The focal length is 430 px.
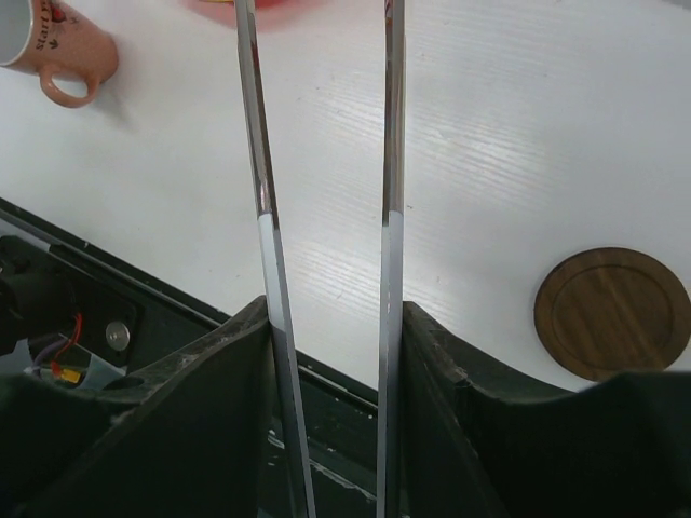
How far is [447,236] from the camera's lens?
30.8 cm

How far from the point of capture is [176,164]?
382 millimetres

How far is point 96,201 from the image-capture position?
0.419 m

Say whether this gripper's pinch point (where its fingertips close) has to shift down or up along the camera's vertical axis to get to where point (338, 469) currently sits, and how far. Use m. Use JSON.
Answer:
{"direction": "down", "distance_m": 0.160}

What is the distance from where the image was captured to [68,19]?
33.6cm

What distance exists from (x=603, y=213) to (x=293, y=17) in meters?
0.270

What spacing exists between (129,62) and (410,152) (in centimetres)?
28.1

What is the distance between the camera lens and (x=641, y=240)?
268 millimetres

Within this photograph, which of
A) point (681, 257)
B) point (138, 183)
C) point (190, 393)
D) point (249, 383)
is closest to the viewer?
point (190, 393)

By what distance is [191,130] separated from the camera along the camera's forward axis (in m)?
0.374

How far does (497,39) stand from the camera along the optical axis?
28.6cm

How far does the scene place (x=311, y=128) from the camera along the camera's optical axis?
336 millimetres

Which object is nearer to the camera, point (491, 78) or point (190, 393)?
point (190, 393)

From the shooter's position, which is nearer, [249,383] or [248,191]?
[249,383]

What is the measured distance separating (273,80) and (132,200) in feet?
0.593

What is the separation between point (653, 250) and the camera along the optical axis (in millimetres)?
266

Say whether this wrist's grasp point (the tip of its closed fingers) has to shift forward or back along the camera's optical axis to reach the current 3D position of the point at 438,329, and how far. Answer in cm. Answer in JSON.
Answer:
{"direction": "back", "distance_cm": 3.9}

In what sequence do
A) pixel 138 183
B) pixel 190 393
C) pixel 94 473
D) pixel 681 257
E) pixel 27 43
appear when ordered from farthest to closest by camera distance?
1. pixel 138 183
2. pixel 27 43
3. pixel 681 257
4. pixel 190 393
5. pixel 94 473

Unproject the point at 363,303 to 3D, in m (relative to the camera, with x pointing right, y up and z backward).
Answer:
(0.016, -0.038, -0.334)

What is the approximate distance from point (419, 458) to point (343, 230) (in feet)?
0.796

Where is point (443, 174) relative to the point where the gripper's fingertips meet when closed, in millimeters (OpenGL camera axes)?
(75, 77, -156)

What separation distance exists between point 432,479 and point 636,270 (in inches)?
9.67

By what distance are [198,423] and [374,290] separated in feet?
0.876

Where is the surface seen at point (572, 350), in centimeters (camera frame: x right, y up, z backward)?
(15.4, -6.3, -28.1)

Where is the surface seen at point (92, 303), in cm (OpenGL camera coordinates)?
(-25.1, -4.8, -42.1)

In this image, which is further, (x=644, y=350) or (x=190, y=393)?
(x=644, y=350)

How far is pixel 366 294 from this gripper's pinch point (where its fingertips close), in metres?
0.185
